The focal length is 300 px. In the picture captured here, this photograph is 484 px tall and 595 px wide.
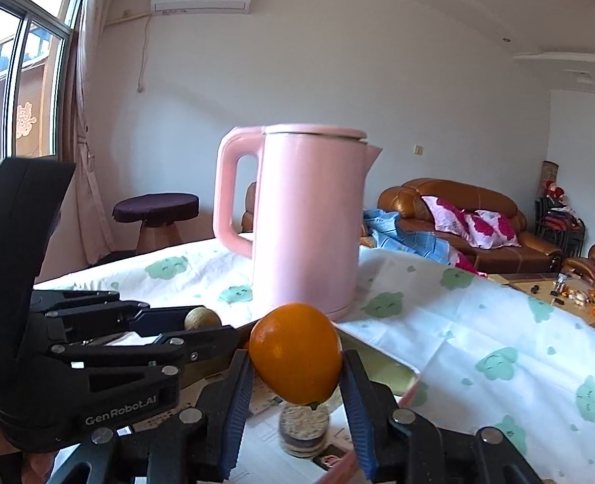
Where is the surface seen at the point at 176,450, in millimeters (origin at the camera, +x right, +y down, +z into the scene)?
(-30, 50, 56)

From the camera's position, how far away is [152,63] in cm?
189.7

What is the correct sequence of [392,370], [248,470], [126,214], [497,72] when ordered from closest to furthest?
[248,470] < [392,370] < [126,214] < [497,72]

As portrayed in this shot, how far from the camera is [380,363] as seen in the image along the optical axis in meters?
0.24

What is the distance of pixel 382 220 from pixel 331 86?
1.54 metres

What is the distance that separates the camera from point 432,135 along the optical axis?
2.69m

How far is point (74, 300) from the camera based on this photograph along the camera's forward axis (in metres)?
0.14

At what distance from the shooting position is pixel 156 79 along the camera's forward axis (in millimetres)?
1949

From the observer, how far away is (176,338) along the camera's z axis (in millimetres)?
140

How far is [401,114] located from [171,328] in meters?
2.90

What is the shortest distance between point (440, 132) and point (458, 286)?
2908 mm

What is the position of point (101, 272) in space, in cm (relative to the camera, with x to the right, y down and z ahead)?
(-28.3, 3.5, 36.8)

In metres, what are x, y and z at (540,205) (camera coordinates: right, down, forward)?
(3.171, -0.605, 2.992)

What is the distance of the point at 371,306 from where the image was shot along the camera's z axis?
39.4cm

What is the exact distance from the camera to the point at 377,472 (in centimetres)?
5.7

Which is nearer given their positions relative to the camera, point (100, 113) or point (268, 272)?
point (268, 272)

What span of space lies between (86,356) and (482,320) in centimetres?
40.1

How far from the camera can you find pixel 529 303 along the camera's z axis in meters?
0.31

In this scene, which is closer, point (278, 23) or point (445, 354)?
point (445, 354)

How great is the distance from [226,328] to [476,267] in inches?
91.33

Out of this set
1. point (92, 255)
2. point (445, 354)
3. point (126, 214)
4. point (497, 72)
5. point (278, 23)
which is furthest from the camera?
point (497, 72)

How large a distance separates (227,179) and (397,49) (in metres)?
2.86
